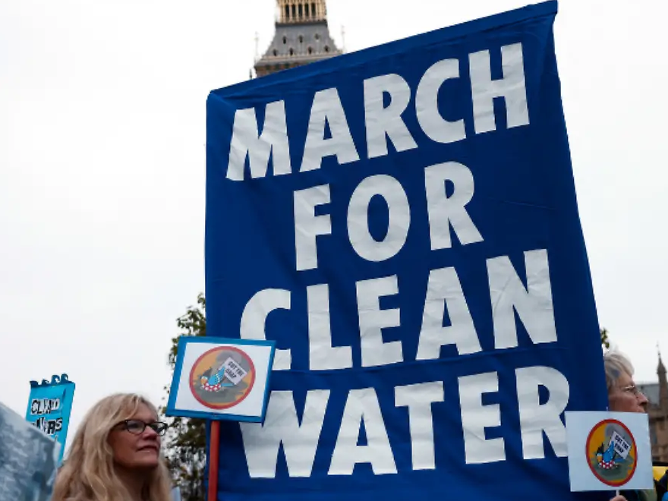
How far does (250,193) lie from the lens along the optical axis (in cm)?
503

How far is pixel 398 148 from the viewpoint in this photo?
15.4 feet

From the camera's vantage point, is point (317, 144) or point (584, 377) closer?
point (584, 377)

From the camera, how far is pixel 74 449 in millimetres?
4355

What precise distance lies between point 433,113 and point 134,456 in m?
2.12

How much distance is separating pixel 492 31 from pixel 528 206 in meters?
0.92

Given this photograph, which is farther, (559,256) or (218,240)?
(218,240)

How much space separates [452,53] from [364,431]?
1.90 metres

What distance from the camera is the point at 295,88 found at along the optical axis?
5.07 m

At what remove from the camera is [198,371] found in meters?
4.55

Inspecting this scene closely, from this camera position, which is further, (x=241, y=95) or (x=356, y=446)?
(x=241, y=95)

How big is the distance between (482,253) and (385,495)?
1198 millimetres

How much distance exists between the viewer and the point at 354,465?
14.3ft

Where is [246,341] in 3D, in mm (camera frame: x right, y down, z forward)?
(-413, 439, 4580)

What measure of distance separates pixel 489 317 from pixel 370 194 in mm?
903

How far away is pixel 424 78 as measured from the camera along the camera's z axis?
15.5 feet

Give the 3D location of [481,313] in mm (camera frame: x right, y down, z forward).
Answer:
(679, 287, 4290)

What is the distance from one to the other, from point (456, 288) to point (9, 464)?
254 cm

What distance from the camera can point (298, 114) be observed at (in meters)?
5.03

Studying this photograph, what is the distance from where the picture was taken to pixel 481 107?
14.9 feet

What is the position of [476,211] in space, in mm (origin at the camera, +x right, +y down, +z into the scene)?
(669, -186, 4401)
